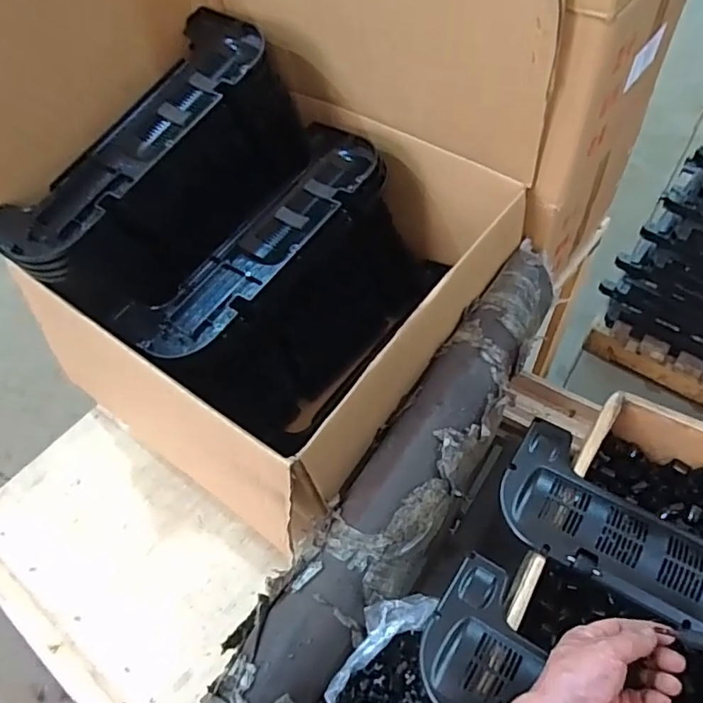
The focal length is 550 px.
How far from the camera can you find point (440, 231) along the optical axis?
100.0 cm

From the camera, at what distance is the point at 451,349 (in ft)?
2.566

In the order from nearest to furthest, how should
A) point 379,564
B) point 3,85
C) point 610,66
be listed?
point 379,564 → point 610,66 → point 3,85

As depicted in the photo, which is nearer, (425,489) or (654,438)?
(425,489)

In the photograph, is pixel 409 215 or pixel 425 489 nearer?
pixel 425 489

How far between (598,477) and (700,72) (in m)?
2.244

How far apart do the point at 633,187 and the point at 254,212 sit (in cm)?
219.4

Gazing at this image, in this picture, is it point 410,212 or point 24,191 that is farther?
point 410,212

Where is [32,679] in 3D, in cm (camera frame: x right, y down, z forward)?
(-82.3, 85.8, 138.5)

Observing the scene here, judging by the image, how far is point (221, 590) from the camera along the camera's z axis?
2.675 ft

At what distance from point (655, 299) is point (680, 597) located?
1.314 meters

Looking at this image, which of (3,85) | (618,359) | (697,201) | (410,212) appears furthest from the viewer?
(618,359)

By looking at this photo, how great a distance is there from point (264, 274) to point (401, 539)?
416 mm

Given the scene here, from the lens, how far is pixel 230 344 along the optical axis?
0.824 metres

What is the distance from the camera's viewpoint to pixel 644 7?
27.00 inches

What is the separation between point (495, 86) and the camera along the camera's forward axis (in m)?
0.748

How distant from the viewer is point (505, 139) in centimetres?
80.2

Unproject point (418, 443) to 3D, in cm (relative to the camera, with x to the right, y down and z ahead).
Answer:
(8.8, 12.2, 69.4)

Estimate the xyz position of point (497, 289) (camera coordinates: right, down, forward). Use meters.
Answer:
(0.224, -0.087, 0.837)

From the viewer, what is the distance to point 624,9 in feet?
2.091

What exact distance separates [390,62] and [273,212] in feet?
0.889

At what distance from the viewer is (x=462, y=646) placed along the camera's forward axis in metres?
0.554

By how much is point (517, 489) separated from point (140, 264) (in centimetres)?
59.7
